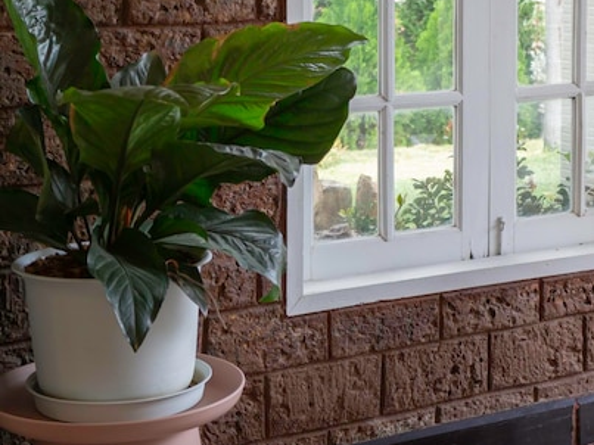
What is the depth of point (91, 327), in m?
2.44
